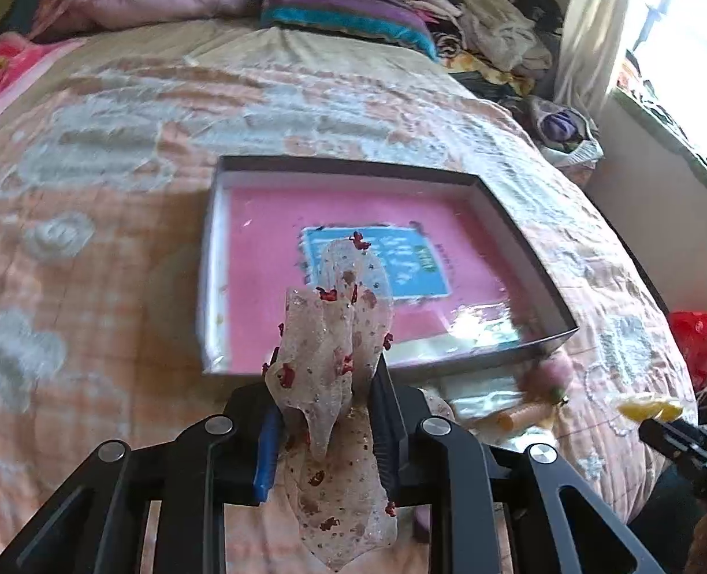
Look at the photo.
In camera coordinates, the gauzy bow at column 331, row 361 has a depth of 8.9 cm.
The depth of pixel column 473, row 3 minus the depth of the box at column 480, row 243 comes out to 94.2 cm.
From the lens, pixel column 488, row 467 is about 6.6 cm away.
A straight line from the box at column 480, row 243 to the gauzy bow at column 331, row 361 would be 32.2 cm long.
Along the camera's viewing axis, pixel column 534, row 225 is 43.9 cm out.
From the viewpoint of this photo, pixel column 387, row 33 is 95.6 cm away.
